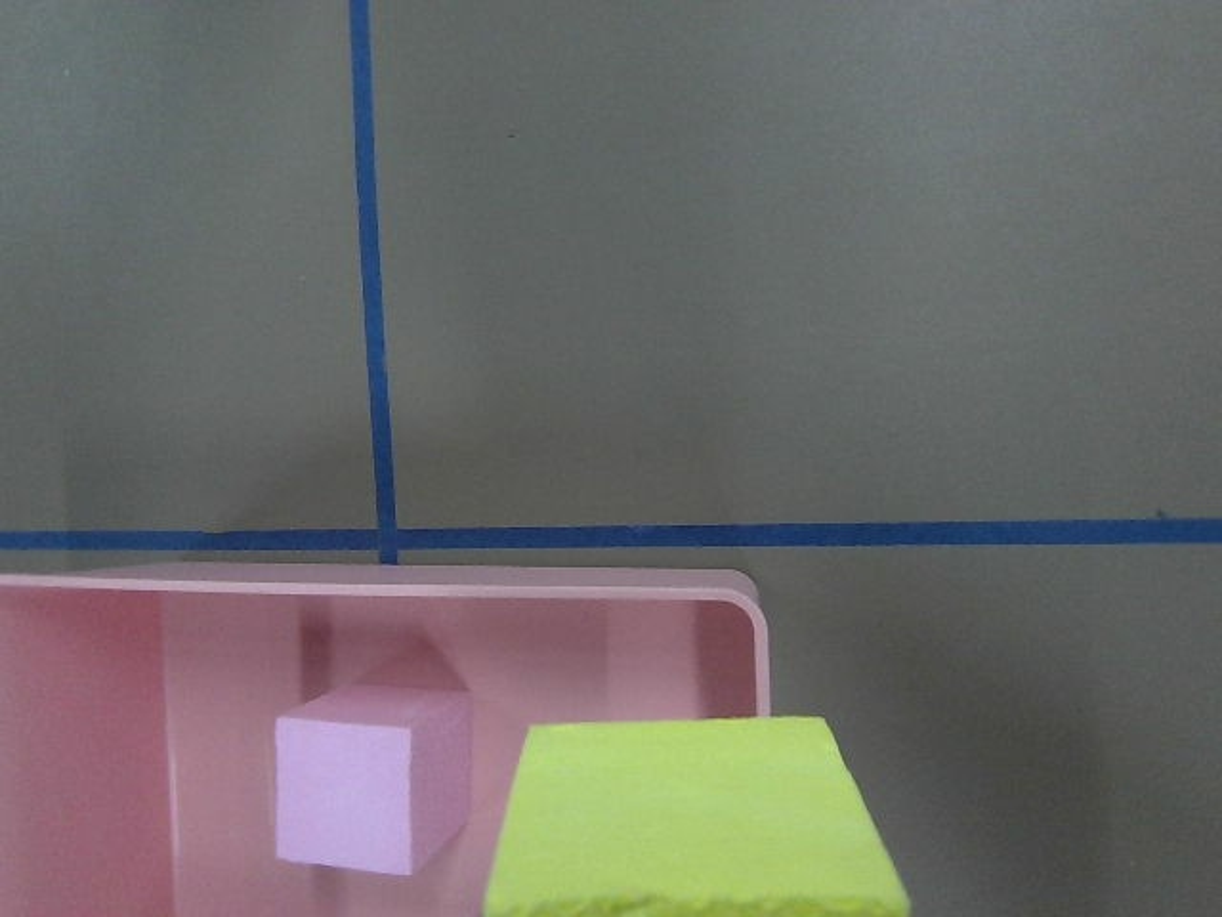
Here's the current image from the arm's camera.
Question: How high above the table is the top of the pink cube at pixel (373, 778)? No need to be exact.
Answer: 7 cm.

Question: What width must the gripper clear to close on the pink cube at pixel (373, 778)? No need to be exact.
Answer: 8 cm.

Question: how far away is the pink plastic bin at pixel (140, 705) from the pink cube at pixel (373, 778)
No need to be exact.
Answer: 16 cm.

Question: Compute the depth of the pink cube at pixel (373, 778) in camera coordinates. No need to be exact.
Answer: 36 cm.

